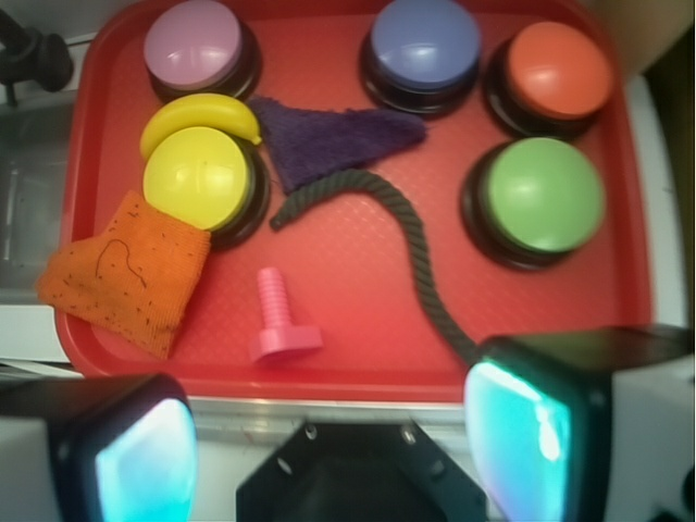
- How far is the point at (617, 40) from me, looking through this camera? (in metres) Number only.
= 0.230
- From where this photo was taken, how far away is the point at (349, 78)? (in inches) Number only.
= 10.2
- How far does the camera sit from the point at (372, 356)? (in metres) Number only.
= 0.237
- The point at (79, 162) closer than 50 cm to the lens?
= yes
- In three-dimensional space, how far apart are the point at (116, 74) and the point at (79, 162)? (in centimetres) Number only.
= 8.0
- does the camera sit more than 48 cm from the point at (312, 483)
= no
